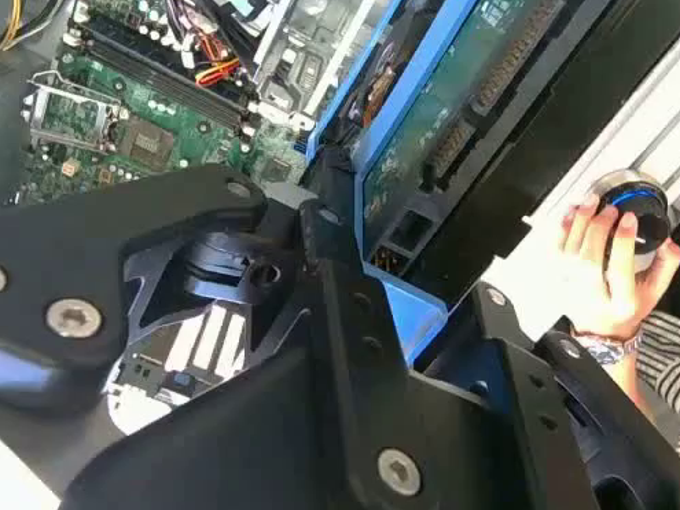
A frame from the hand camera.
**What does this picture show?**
It shows a black robot gripper working over the inside of an opened computer while a person's hand rests on a round control at the right.

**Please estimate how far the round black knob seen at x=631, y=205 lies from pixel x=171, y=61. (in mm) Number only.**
400

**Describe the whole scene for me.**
A black gripper with silver screws fills much of the view, reaching over an opened computer with a green circuit board, coloured wires and bright blue parts. On the right, a person's hand rests on a round black control with a blue light. The person wears a metal-looking band on the wrist and a striped sleeve.

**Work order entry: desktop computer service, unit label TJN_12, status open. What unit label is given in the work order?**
TJN_12

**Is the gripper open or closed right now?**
The gripper looks closed, with its black fingers brought together near the blue part.

